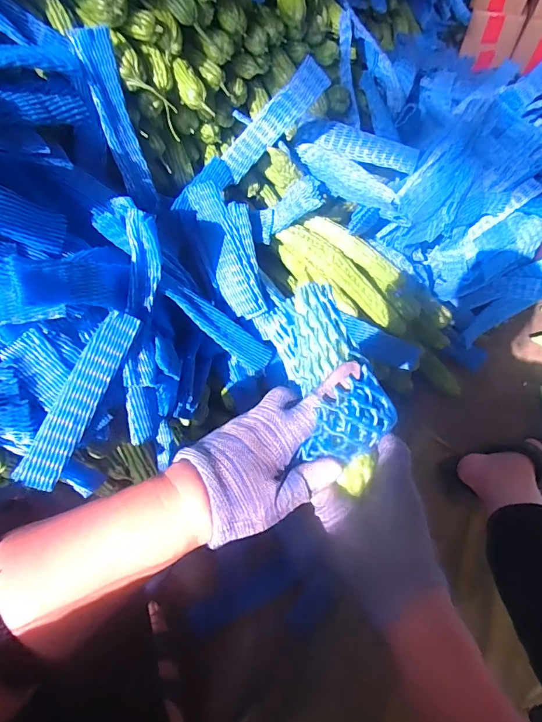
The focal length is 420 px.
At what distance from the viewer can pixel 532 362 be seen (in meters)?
0.983

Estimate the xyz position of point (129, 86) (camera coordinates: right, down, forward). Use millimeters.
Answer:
(-218, -425, 652)

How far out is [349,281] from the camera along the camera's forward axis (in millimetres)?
811

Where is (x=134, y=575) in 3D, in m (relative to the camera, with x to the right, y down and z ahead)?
(-0.087, 0.136, 0.267)

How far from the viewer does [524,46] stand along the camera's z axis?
4.420ft

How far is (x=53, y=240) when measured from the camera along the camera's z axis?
0.564m

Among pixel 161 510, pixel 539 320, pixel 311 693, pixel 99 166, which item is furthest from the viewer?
pixel 539 320

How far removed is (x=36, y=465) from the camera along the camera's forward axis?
0.515 m

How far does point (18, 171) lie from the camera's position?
1.685 feet

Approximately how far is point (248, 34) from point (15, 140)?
47.1 centimetres

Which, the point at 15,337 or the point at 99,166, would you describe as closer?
the point at 15,337

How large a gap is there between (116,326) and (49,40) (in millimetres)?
424

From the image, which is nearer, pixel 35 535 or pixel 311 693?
pixel 35 535

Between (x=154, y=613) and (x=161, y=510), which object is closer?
(x=161, y=510)

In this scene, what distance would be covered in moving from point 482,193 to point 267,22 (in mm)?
541

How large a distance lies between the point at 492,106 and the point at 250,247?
545 millimetres

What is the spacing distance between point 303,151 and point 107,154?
0.374 m

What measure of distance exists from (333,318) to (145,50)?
61.3 centimetres

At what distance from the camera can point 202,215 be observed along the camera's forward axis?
0.738m

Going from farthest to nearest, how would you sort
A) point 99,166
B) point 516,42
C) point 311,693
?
1. point 516,42
2. point 99,166
3. point 311,693

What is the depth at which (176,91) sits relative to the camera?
707mm

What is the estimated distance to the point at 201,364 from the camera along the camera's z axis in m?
0.735

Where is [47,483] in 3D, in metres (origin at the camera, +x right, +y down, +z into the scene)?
(-0.276, 0.151, 0.520)
